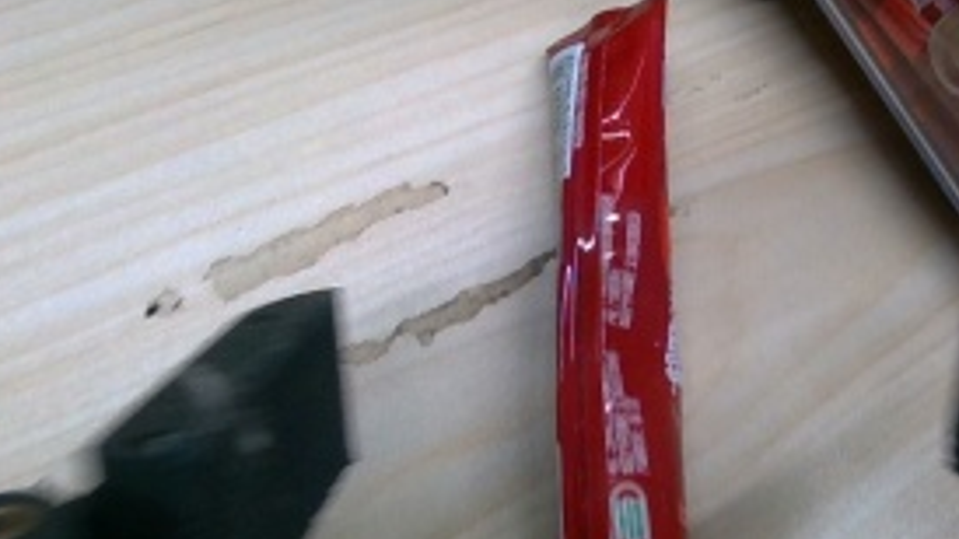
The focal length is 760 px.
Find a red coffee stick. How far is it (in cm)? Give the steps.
Location: (614, 369)
Edge pixels: (559, 345), (675, 344)
Size in pixels = sqrt((675 - 559)^2 + (345 - 344)^2) = 116 px
Physical size ≈ 1.9 cm
Distance from the camera = focal length * physical size / size in pixels = 760 * 1.9 / 116 = 12.4 cm
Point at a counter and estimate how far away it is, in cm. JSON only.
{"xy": [106, 71], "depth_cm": 14.9}
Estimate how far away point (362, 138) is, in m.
0.147
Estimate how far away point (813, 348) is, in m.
0.136
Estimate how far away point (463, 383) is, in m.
0.129
